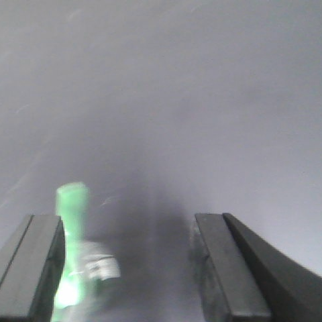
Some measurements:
**Question:** What is the fingertip distance to the green spoon at (72,208)?
**Answer:** 10.9cm

